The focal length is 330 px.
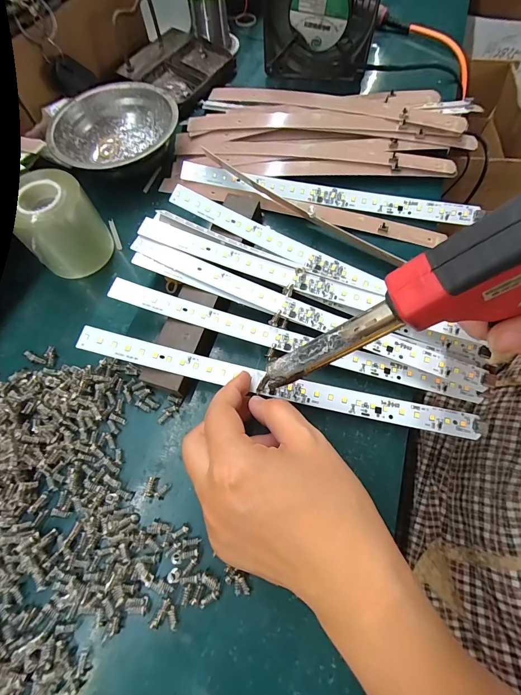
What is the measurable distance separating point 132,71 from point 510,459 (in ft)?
1.812

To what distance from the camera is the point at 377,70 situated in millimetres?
380

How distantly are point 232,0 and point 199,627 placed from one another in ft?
2.216

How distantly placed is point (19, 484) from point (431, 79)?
22.66 inches

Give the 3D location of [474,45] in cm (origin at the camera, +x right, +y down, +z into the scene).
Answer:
(63.2, -89.0, 96.4)

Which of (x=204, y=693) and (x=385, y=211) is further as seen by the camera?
(x=385, y=211)

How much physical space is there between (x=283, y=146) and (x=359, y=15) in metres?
0.293

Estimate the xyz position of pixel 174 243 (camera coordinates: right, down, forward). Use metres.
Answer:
(-0.070, -0.085, 0.268)

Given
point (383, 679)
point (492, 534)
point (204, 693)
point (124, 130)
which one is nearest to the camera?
point (383, 679)

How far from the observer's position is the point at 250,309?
26.0 cm

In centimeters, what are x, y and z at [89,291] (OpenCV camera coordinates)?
(-15.2, -4.9, 29.1)

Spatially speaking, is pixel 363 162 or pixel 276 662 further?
pixel 363 162

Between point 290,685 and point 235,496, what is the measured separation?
0.125 metres

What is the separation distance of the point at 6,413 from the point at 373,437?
0.262 metres

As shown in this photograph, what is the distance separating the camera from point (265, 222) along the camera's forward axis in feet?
1.032

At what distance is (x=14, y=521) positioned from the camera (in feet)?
0.700

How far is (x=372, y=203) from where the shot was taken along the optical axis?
31.2 cm

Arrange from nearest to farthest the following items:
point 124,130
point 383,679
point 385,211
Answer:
1. point 383,679
2. point 385,211
3. point 124,130

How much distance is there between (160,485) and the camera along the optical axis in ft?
0.734

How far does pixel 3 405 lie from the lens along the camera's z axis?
23.4 centimetres

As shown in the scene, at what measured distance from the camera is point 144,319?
279 mm

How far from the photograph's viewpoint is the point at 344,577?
0.144m

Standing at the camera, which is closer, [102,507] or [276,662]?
[276,662]
